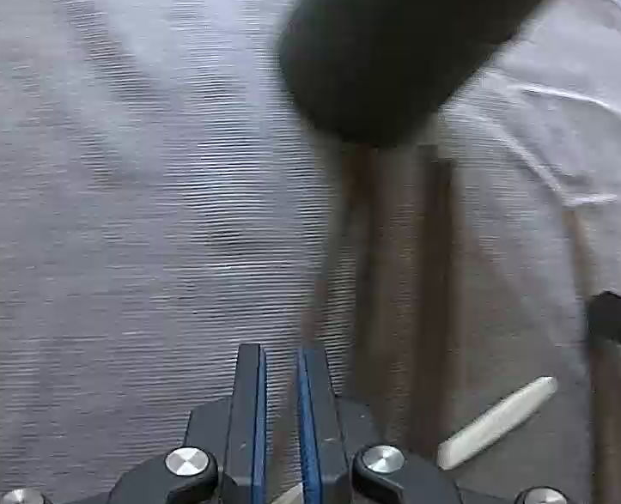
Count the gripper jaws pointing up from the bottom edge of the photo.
Two jaws.
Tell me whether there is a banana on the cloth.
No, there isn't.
Identify whichever of the spot near <495, 421> and the spot at pixel <335, 412> lies farther from the camera.
The spot near <495, 421>.
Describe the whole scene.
A dark gripper reaches in from the bottom over a wrinkled, greyish cloth. A large dark object is blurred near the top, with brown, stick-like shapes below it. A pale, elongated object lies at the lower right, and another dark object is partly visible at the right edge.
